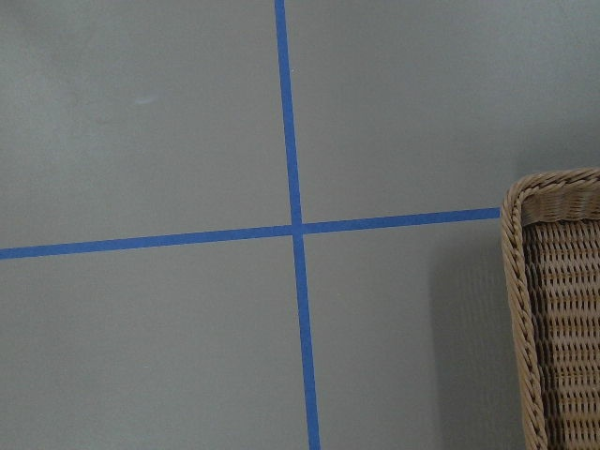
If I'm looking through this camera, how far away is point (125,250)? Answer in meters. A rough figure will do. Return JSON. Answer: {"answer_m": 0.42}
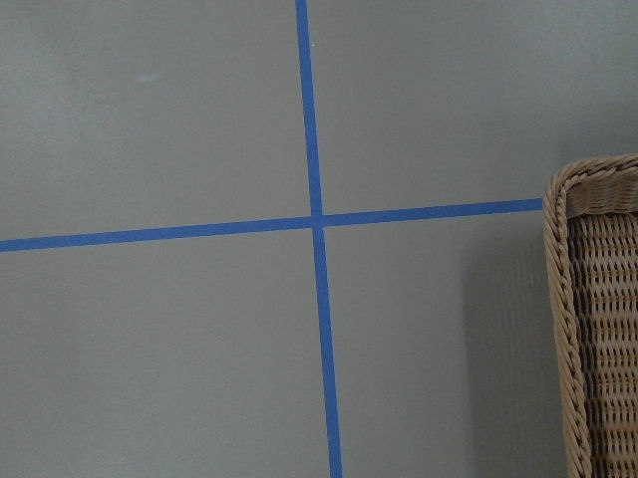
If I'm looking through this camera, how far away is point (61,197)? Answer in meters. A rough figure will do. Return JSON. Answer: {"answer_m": 0.41}
